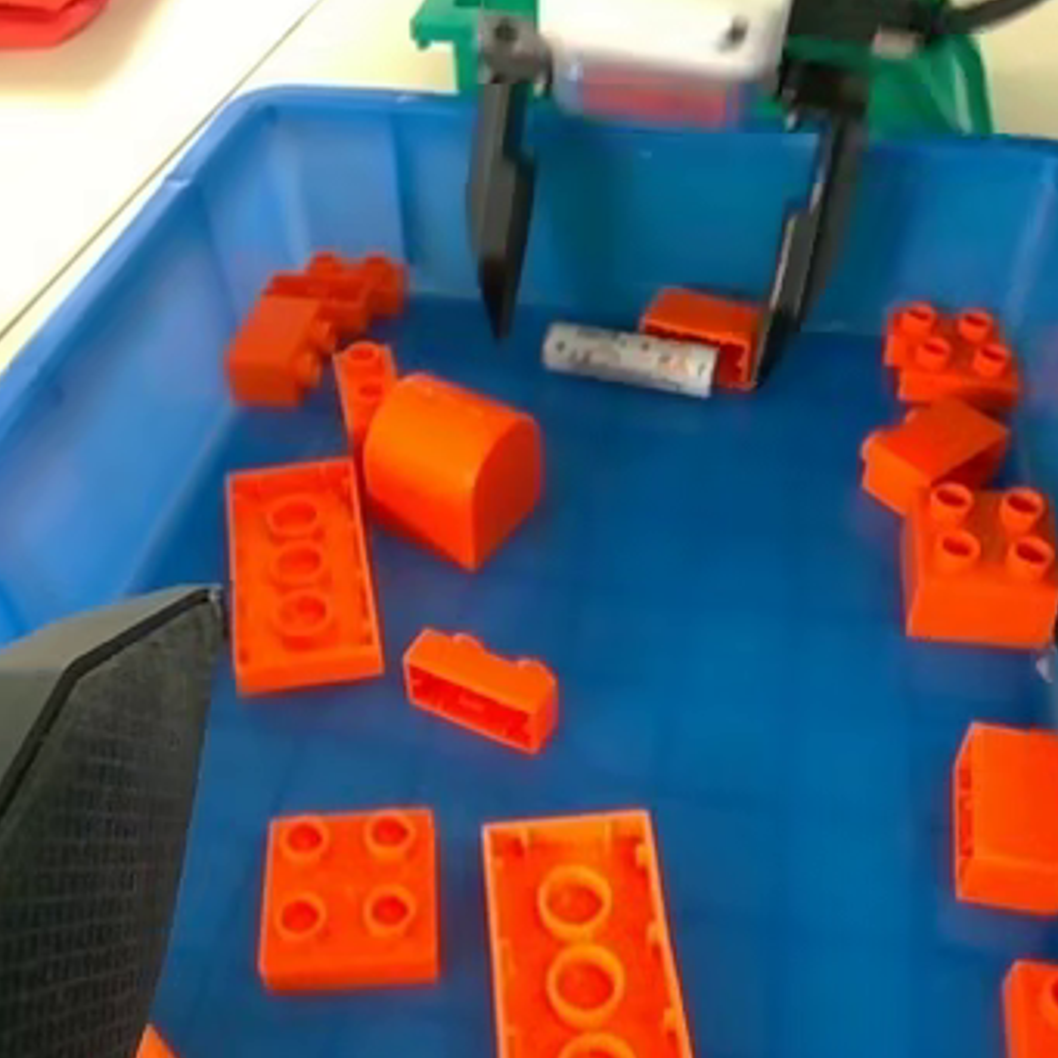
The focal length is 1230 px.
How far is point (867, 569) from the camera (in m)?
0.270
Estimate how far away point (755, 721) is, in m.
0.243
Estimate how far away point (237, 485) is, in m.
0.277
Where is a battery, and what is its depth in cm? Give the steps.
Pixel: (631, 355)
Endpoints: (545, 344), (714, 373)
Size in the image = √((714 - 545)² + (373 - 344)²) = 171 px
True size ≈ 4.5 cm
Depth = focal length × true size / size in the image = 1230 × 4.5 / 171 = 32.4 cm
